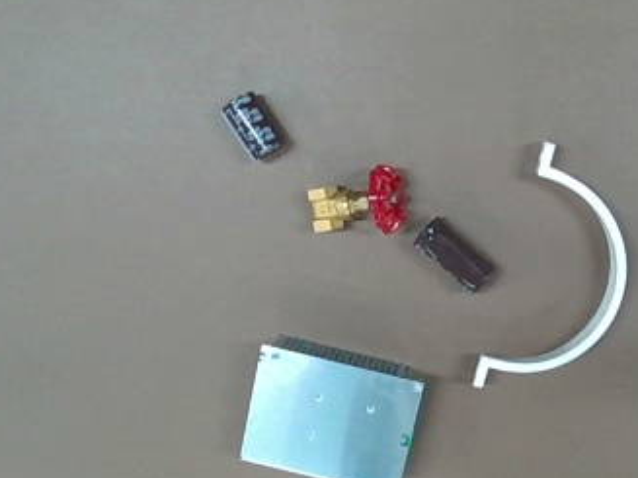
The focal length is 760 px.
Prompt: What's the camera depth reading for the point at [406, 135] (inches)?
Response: From the viewpoint of this photo, the point at [406, 135] is 23.4 inches away.

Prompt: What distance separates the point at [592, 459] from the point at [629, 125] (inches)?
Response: Measured in 3D, the distance from the point at [592, 459] to the point at [629, 125] is 10.8 inches.

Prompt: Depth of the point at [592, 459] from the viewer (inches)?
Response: The point at [592, 459] lies at roughly 23.5 inches from the camera.

